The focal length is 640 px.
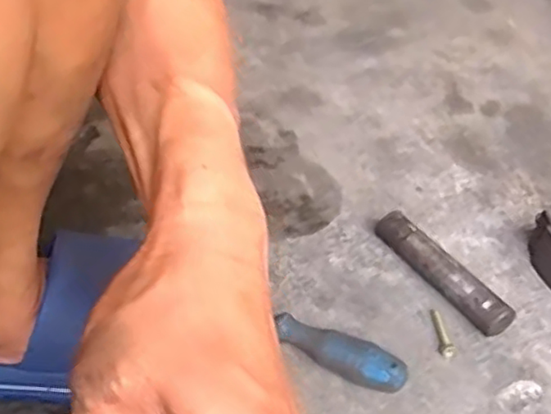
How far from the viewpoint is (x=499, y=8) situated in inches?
32.15

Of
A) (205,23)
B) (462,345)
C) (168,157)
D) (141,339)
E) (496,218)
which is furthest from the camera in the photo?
(496,218)

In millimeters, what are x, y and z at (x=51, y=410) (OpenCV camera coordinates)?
(-157, 141, 423)

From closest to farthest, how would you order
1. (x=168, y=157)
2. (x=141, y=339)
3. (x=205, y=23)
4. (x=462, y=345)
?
(x=141, y=339)
(x=168, y=157)
(x=205, y=23)
(x=462, y=345)

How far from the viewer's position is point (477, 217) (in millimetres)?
560

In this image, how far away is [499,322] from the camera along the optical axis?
1.491 ft

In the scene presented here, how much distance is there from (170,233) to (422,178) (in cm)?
41.2

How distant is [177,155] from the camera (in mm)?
238

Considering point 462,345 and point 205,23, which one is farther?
point 462,345

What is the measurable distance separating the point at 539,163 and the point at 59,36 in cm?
49.1

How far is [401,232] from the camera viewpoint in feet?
1.691

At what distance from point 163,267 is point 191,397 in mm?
47

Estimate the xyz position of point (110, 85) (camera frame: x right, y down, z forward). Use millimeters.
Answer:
(-72, -52, 284)

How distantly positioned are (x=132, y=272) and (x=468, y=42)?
645 mm

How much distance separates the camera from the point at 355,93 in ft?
2.298

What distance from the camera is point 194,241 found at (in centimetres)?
21.8

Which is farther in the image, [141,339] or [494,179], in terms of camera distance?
[494,179]

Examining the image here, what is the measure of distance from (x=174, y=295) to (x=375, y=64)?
23.12 inches

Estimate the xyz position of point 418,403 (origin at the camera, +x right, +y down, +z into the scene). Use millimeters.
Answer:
(96, 132, 426)

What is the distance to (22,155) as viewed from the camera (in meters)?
0.276

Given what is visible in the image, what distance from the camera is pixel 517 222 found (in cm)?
55.4
